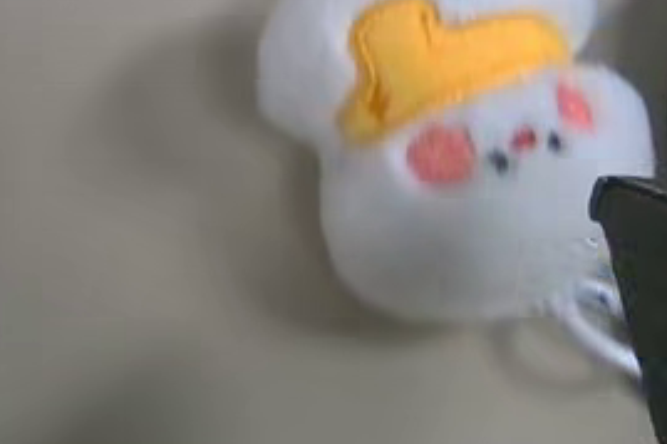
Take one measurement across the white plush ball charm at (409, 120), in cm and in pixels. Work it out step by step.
Real span ≈ 5.7 cm
Endpoints: (258, 105), (650, 145)
Span in the image = sqrt((650 - 258)^2 + (145 - 105)^2) = 394 px
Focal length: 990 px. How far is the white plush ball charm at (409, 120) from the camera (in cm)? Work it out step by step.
Depth = focal length * real span / span in the image = 990 * 5.7 / 394 = 14.3 cm
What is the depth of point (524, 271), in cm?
13.5
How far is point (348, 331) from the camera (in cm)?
14.8
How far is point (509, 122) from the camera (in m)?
0.14
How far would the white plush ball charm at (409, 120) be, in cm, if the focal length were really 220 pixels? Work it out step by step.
Depth = focal length * real span / span in the image = 220 * 5.7 / 394 = 3.2 cm
